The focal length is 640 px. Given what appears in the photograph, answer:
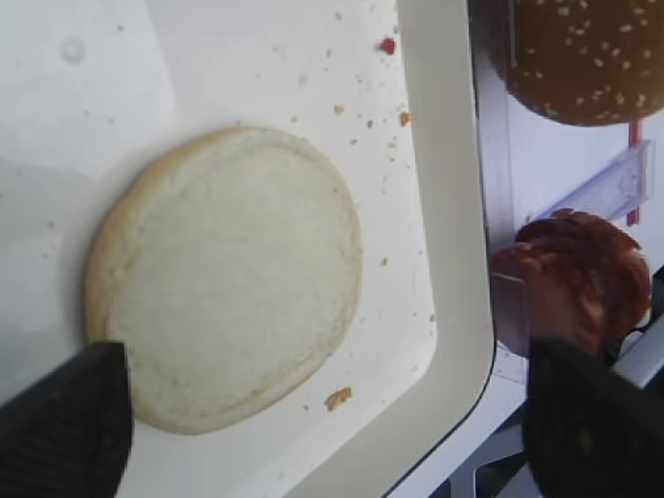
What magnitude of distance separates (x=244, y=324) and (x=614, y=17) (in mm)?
149

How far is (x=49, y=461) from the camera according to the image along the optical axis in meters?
0.09

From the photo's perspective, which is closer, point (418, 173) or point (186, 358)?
point (186, 358)

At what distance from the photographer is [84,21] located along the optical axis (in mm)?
156

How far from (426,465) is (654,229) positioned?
240 millimetres

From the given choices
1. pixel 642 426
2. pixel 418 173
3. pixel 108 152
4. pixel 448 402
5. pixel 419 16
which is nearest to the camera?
pixel 642 426

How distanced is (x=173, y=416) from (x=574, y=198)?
243mm

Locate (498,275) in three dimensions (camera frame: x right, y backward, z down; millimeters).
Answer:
(72, -279, 12)

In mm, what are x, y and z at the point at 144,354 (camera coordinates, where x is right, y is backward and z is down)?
(-52, -179, 29)

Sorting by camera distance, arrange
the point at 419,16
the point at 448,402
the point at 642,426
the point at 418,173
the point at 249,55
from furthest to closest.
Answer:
the point at 448,402 → the point at 418,173 → the point at 419,16 → the point at 249,55 → the point at 642,426

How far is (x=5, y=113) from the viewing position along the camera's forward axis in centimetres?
14.9

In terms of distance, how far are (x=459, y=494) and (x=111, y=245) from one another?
1.278 feet

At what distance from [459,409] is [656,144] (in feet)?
0.78

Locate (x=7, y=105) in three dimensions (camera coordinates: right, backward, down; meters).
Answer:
(-0.075, -0.149, -0.033)

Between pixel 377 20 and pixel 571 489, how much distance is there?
16.7 cm

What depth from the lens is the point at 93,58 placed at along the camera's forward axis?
0.16 metres

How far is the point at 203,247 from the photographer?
0.601 feet

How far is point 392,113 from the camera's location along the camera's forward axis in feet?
0.78

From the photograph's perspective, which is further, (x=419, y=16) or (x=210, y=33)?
(x=419, y=16)

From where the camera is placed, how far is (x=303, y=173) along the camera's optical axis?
20.9cm

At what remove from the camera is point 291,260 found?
21.2 centimetres

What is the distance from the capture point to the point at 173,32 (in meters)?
0.17

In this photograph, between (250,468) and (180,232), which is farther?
(250,468)
